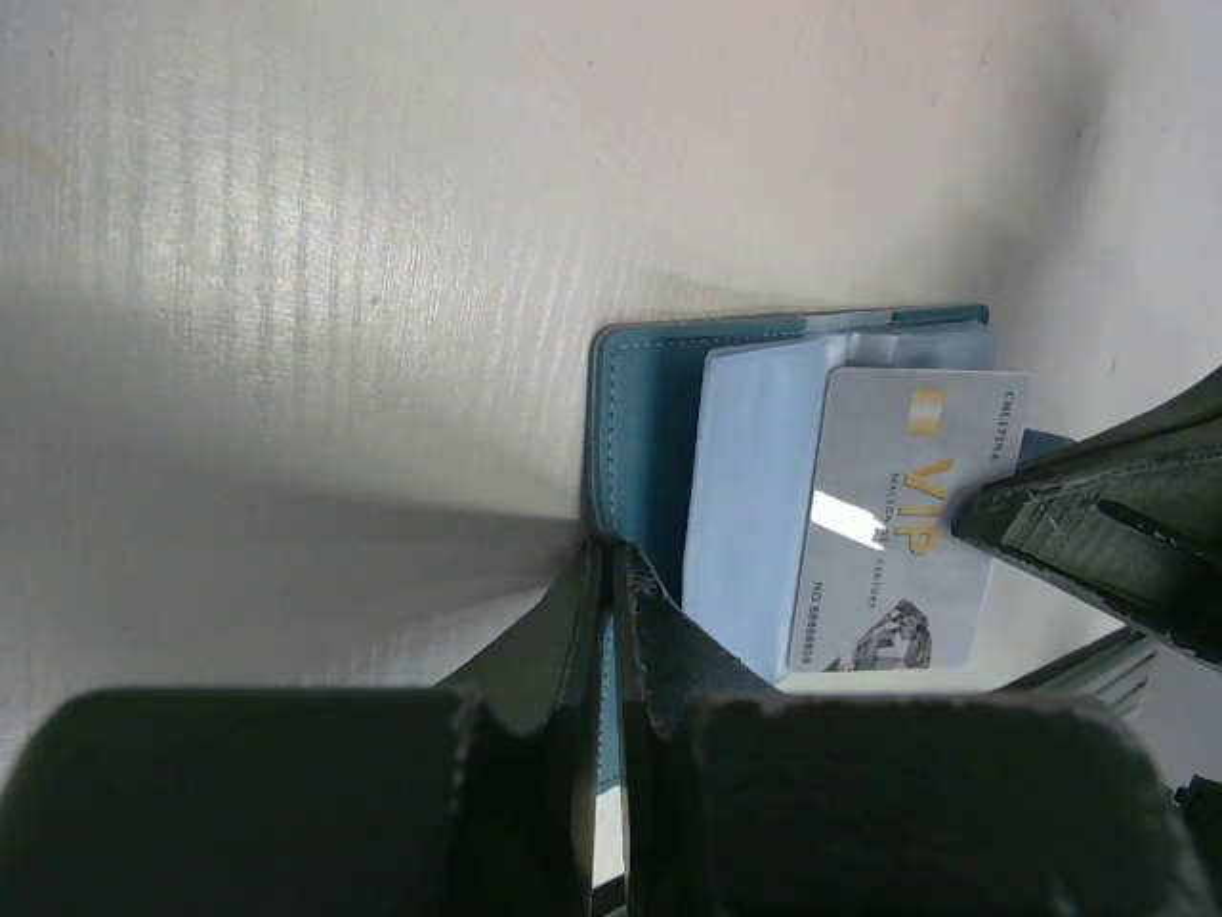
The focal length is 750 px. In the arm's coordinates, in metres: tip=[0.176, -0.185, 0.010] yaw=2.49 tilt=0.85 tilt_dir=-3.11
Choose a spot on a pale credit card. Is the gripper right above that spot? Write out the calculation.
Pale credit card: at (913, 438)
Spot straight below the gripper: (580, 554)
Gap right in the picture ≈ 0.090 m
Gap up in the picture ≈ 0.011 m
Picture right, in the arm's axes = (cos(yaw), sin(yaw)) = (cos(2.49), sin(2.49)) = (-0.795, 0.606)
Picture up, in the arm's axes = (-sin(yaw), cos(yaw)) = (-0.606, -0.795)
Move = gap right * picture right + gap up * picture up = 0.090 * (-0.795, 0.606) + 0.011 * (-0.606, -0.795) = (-0.078, 0.046) m
New position = tip + move = (0.176, -0.185) + (-0.078, 0.046) = (0.098, -0.139) m
Distance to move = sqrt((-0.078)^2 + 0.046^2) = 0.091 m
Lined up (within 0.02 m)? 0.091 >= 0.02, so no
